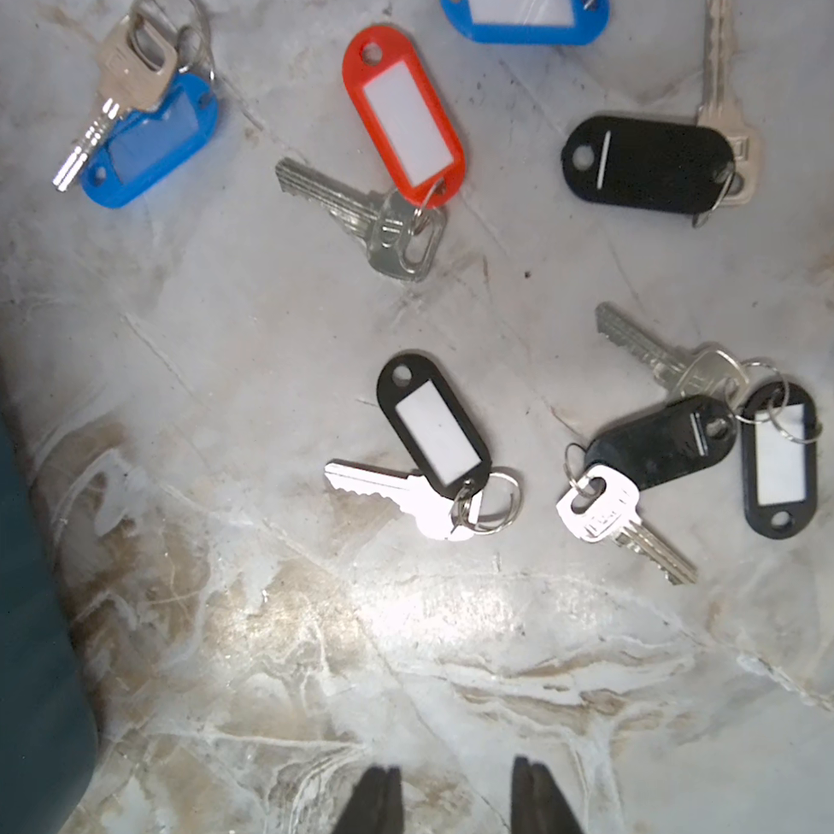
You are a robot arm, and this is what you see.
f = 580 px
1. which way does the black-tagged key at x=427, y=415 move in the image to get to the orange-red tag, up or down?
up
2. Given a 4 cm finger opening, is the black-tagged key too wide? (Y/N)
N
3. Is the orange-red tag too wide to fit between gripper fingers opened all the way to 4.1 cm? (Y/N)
N
